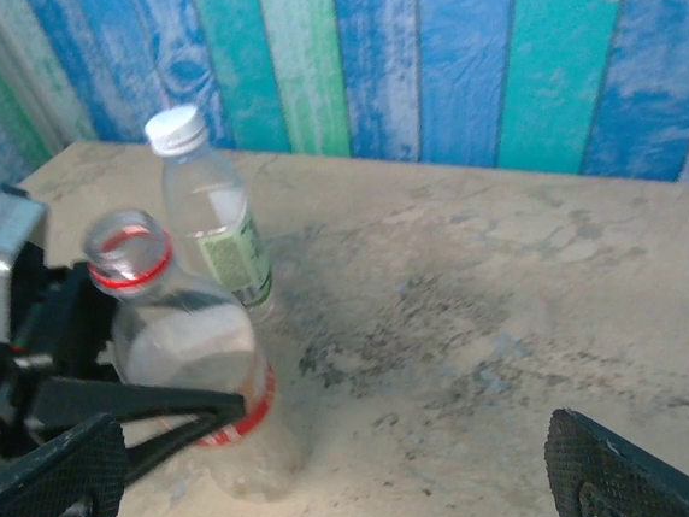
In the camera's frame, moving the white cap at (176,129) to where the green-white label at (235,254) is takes 27 mm right, 82 mm down and 66 mm forward.
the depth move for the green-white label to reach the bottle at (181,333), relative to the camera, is closer
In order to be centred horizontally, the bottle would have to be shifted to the right.
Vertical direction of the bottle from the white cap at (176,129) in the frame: down
